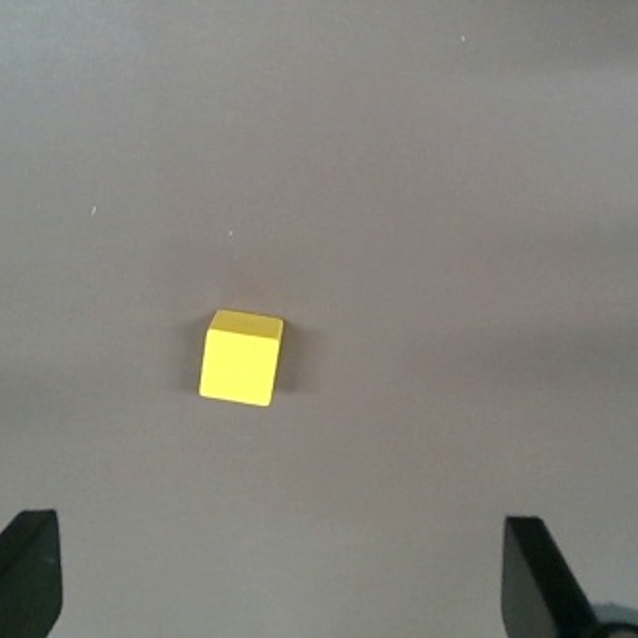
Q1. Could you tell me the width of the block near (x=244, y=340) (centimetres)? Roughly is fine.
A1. Something like 5 centimetres.

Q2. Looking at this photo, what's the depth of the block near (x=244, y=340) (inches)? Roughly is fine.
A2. That's 20 inches.

